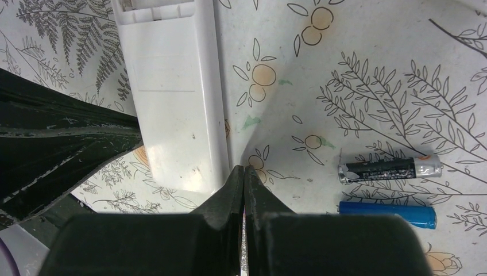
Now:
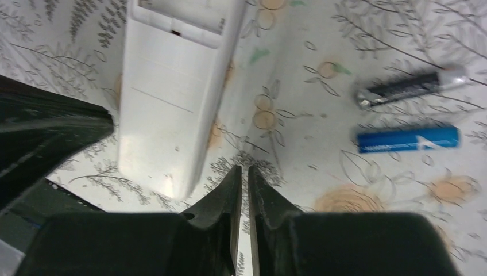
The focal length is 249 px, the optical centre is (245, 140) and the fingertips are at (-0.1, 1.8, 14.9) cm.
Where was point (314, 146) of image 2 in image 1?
[301, 205]
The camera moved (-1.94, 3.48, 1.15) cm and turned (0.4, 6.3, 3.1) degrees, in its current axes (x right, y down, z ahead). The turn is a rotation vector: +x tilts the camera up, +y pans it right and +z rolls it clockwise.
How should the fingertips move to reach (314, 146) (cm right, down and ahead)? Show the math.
Match in image 1: (301, 205)
Lens distortion: small
Without the rotation = (301, 205) rotated by (-0.4, -6.3, -3.1) degrees = (276, 203)
Disparity in y = 203 - 146 = 57 px
Pixels from centre = 203 - 140 = 63 px
Depth = (focal length × move down - pixels from centre × move ahead) / disparity = (249 × 3.48 - 63 × 1.15) / 57 = (866.52 - 72.45) / 57 = 794.07 / 57 = 13.9 cm
Right of the camera = (x - centre x) × depth / focal length = (314 - 245) × 13.9 / 249 = 3.9 cm
Down from the camera = (y - centre y) × depth / focal length = (146 - 140) × 13.9 / 249 = 0.3 cm
Offset = (right, down, depth) - fingertips = (3.9, 0.3, 13.9) - (-0.1, 1.8, 14.9) = (4.0, -1.5, -1.0) cm
Between the fingers? maybe
